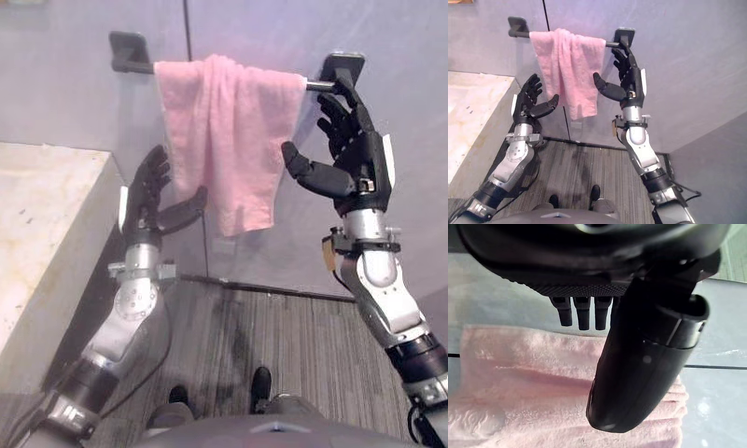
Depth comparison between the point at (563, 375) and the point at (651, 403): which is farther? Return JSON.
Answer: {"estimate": "point at (563, 375)"}
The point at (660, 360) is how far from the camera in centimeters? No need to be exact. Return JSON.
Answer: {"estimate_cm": 5}
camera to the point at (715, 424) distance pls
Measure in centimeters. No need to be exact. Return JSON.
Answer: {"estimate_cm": 28}
